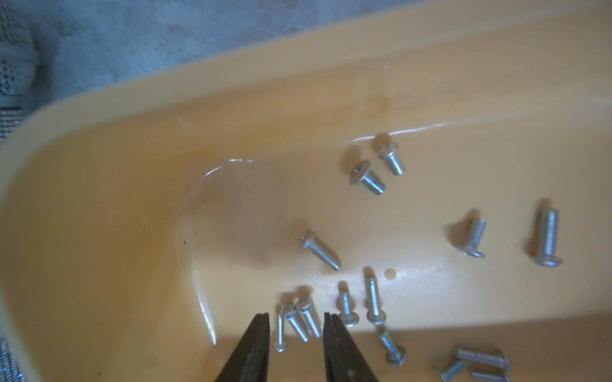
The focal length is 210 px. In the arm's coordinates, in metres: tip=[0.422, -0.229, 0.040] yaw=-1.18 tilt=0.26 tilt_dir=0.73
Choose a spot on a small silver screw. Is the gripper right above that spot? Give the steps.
Small silver screw: pixel (311, 243)
Spot straight below the gripper: (302, 291)
Offset right in the image ≈ 0.005 m
Offset up in the image ≈ 0.026 m
Image right, in the arm's axes = (cos(yaw), sin(yaw)) = (cos(-1.18), sin(-1.18)) = (0.381, -0.925)
Image up, in the arm's axes = (-sin(yaw), cos(yaw)) = (0.925, 0.381)
Move = offset right × image right + offset up × image up = 0.005 × (0.381, -0.925) + 0.026 × (0.925, 0.381) = (0.026, 0.005) m
New position = tip + move = (0.422, -0.229) + (0.026, 0.005) = (0.448, -0.224) m
Distance to move = √(0.026² + 0.005²) = 0.026 m
Lined up (within 0.02 m)? 0.026 ≥ 0.02, so no
